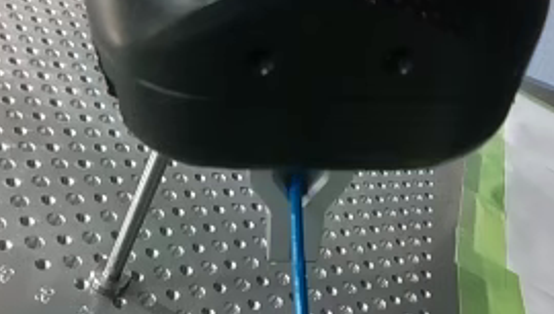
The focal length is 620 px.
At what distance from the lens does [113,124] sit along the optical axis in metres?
0.394

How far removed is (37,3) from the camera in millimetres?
474

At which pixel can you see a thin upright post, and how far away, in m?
(134, 222), 0.271 m

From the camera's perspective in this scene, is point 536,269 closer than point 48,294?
No

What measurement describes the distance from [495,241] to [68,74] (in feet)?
1.106

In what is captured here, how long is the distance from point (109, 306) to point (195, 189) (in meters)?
0.112

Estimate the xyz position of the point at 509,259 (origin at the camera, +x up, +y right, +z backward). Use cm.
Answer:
(-7.8, 17.5, -47.4)

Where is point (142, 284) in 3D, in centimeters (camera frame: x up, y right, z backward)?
(-6.3, -6.6, -30.1)

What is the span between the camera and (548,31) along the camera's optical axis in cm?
99.2

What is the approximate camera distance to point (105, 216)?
1.084 feet

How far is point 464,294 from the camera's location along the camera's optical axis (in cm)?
41.2

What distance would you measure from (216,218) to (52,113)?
11.9 centimetres

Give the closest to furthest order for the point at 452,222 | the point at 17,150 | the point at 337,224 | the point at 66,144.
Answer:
the point at 17,150, the point at 66,144, the point at 337,224, the point at 452,222

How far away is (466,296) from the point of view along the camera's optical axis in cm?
41.1

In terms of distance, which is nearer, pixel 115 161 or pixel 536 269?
pixel 115 161

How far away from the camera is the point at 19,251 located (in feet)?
0.934

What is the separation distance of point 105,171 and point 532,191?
41.8cm

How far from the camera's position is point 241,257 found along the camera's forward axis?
34.6cm
